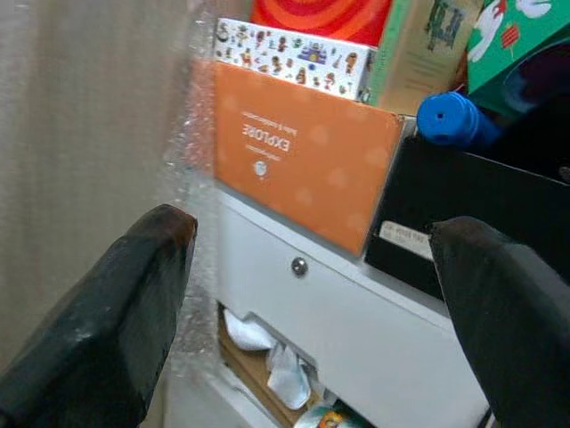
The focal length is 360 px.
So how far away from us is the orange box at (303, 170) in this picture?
roughly 0.375 metres
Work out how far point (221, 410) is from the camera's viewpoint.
roughly 0.562 metres
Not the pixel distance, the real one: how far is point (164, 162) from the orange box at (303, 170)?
roughly 0.183 metres
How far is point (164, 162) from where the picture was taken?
roughly 0.445 metres
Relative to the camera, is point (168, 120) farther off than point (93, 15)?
yep
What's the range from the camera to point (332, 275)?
roughly 0.385 metres
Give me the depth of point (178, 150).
roughly 0.455 metres
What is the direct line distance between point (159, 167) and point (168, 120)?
roughly 0.057 metres
